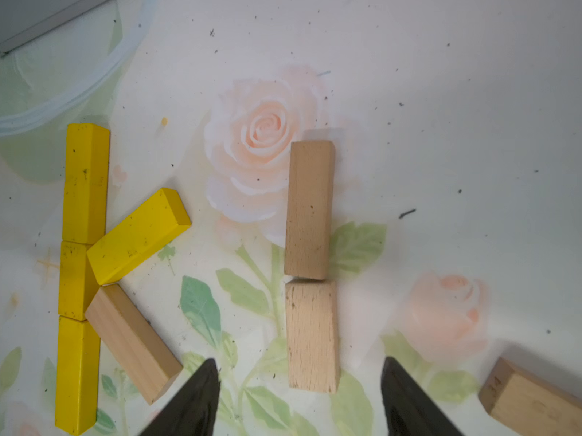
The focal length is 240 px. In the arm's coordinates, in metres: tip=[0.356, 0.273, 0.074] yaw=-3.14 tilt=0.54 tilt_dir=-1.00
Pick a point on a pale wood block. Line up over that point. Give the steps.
Pale wood block: at (311, 297)
Spot straight below the gripper: (327, 317)
Error right in the picture ≈ -0.010 m
Error up in the picture ≈ 0.010 m
Picture right, in the arm's axes = (cos(yaw), sin(yaw)) = (cos(-3.14), sin(-3.14)) = (-1.000, -0.002)
Picture up, in the arm's axes = (-sin(yaw), cos(yaw)) = (0.002, -1.000)
Move = error right × picture right + error up × picture up = -0.010 × (-1.000, -0.002) + 0.010 × (0.002, -1.000) = (0.010, -0.010) m
Goal = tip + move = (0.356, 0.273) + (0.010, -0.010) = (0.366, 0.263) m
Distance to move = √(0.010² + (-0.010)²) = 0.014 m
Already lined up (within 0.02 m)? 0.014 < 0.02, so yes
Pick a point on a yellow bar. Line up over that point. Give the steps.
Yellow bar: at (88, 137)
Spot straight below the gripper: (327, 317)
Error right in the picture ≈ -0.190 m
Error up in the picture ≈ 0.112 m
Picture right, in the arm's axes = (cos(yaw), sin(yaw)) = (cos(-3.14), sin(-3.14)) = (-1.000, -0.002)
Picture up, in the arm's axes = (-sin(yaw), cos(yaw)) = (0.002, -1.000)
Move = error right × picture right + error up × picture up = -0.190 × (-1.000, -0.002) + 0.112 × (0.002, -1.000) = (0.190, -0.112) m
Goal = tip + move = (0.356, 0.273) + (0.190, -0.112) = (0.546, 0.161) m
Distance to move = √(0.190² + (-0.112)²) = 0.221 m
Already lined up (within 0.02 m)? 0.221 ≥ 0.02, so no
